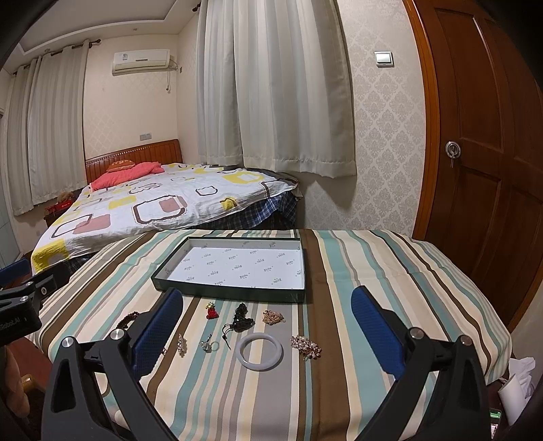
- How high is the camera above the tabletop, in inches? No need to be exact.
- Approx. 11 in
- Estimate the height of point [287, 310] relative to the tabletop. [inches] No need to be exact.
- Approx. 0 in
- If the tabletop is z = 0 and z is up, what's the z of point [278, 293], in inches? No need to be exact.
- Approx. 1 in
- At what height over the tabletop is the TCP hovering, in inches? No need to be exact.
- Approx. 8 in
